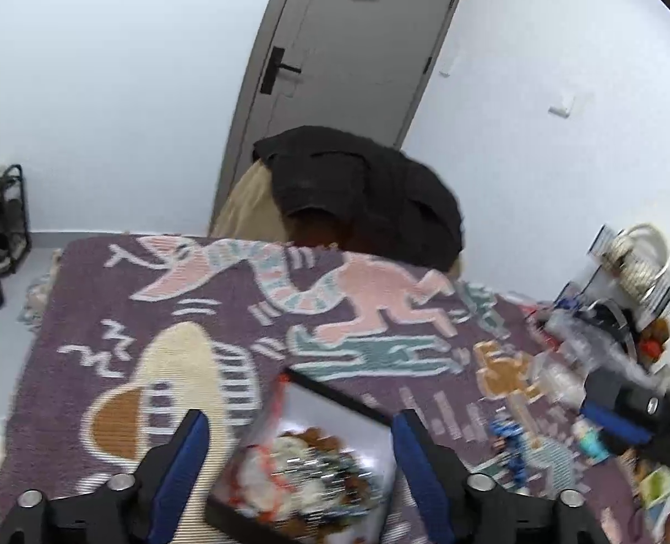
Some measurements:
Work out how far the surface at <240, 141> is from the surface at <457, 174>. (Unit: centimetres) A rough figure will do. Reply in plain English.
The segment joining the surface at <240, 141> and the surface at <457, 174> has a length of 98 cm.
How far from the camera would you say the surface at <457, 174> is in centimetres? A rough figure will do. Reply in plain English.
Seen from the camera, the surface at <457, 174> lies at a depth of 139 cm.
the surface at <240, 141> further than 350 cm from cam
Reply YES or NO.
NO
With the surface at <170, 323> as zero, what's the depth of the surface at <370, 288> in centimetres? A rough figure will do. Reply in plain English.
The depth of the surface at <370, 288> minus the depth of the surface at <170, 323> comes out to 17 cm.
